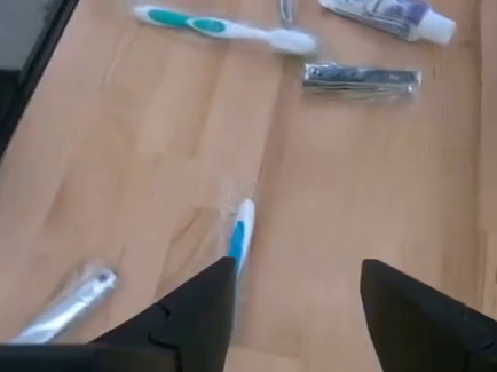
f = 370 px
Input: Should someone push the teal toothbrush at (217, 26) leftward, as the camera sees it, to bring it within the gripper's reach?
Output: No.
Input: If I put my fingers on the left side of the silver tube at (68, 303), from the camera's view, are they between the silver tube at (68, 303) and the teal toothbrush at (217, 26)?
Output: No.
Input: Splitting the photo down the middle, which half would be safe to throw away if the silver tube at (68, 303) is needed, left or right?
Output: Right.
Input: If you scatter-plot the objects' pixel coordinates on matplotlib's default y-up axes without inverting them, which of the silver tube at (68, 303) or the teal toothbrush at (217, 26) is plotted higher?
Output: The silver tube.
